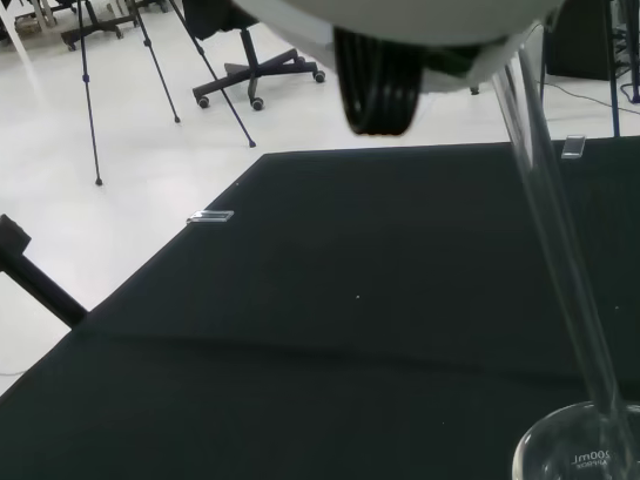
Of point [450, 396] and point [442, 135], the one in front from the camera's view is point [450, 396].
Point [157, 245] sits 2.37 meters from the camera.
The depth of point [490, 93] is 2.92 meters.
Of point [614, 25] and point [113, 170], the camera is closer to point [614, 25].
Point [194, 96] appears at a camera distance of 3.76 meters.
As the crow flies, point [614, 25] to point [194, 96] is 2.06 meters.
